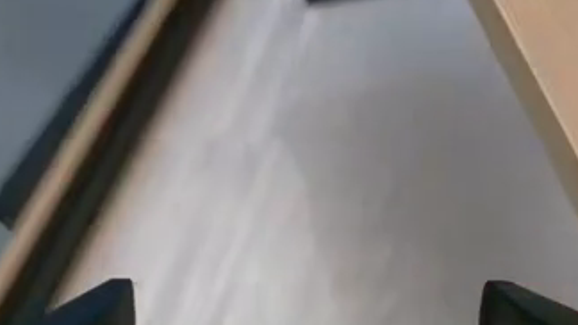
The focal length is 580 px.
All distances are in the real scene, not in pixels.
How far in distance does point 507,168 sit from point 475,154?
20 millimetres

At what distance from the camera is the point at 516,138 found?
0.356m

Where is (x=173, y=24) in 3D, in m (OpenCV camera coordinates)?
(-0.070, -0.082, 0.348)

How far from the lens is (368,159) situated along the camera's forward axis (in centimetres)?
33.7

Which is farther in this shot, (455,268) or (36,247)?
(455,268)

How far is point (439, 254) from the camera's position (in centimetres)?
31.7

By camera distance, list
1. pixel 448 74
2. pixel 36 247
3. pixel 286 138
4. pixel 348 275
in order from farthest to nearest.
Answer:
pixel 448 74, pixel 286 138, pixel 348 275, pixel 36 247

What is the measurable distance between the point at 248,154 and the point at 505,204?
14.7 centimetres

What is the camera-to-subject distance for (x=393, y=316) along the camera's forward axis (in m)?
0.297

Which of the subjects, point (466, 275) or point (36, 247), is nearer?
point (36, 247)

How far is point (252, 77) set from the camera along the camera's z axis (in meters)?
0.352

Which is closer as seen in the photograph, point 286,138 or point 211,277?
point 211,277

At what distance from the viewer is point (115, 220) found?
299 millimetres

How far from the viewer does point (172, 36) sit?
34.4 centimetres

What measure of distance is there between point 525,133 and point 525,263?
0.082m

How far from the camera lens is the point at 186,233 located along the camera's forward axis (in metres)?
0.302

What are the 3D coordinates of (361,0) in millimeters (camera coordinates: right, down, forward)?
(45, -103, 389)

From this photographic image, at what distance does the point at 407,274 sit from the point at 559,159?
139 mm

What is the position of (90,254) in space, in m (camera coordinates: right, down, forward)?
(-0.103, 0.048, 0.289)

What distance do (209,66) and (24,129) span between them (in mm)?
1028

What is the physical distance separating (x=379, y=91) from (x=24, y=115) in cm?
109.9

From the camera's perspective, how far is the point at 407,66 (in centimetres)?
36.9

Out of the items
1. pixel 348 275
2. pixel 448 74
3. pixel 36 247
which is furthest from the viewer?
pixel 448 74
